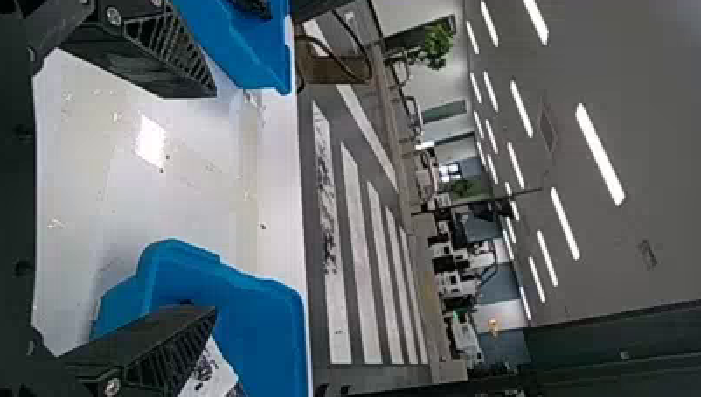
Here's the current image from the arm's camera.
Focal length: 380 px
Along the optical axis, what's the offset from the ceiling at (659,167) to the spot at (422,62)? In centimetres, please. Don't use digits.
four hundred forty-four centimetres

Estimate, in the real 3D scene, the distance from the spot at (343,313) to the spot at (628,189). In centimetres, please. Don't use digits.
three hundred nineteen centimetres

Would you say the spot at (343,313) lies more than 400 centimetres from where the camera is?
no

What's the length of the vector from the spot at (58,153) to the ceiling at (659,167)? In centimetres, please. Don't use digits.
four hundred ten centimetres

